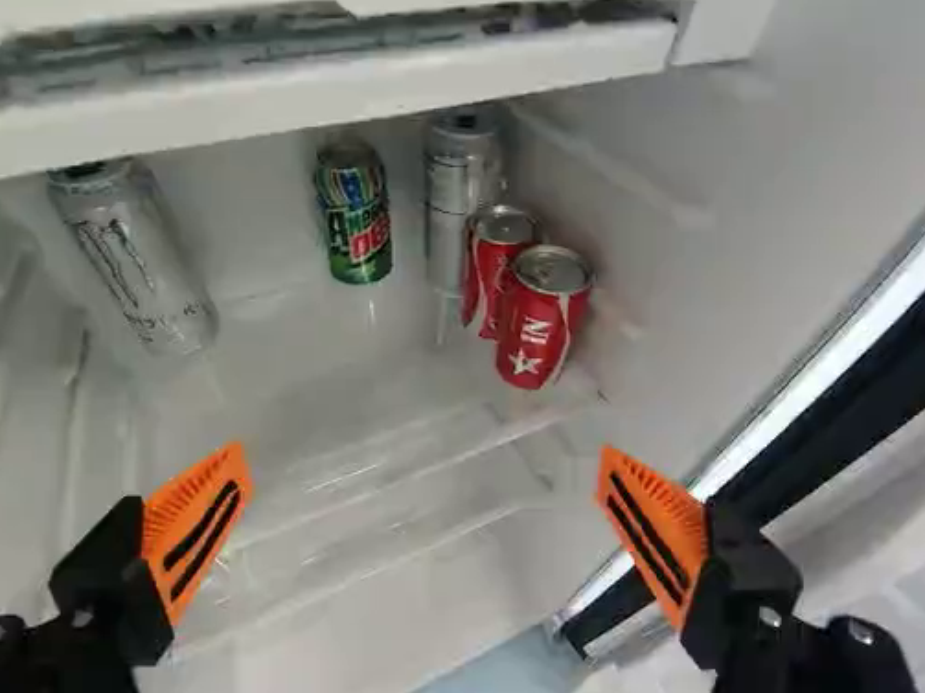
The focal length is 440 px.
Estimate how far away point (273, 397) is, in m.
0.528
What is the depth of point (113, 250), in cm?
30.0
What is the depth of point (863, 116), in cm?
15.7
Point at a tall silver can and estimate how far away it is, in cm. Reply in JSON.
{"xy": [460, 188], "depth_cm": 34.8}
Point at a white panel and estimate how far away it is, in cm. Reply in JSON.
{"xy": [262, 98], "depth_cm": 12.7}
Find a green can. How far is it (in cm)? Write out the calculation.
Position in the image: (354, 210)
Opposite edges: (345, 142), (362, 283)
Apparent size = √((362 - 345)² + (283 - 142)²) = 142 px
Physical size ≈ 12.6 cm
Depth = focal length × physical size / apparent size = 440 × 12.6 / 142 = 39.0 cm
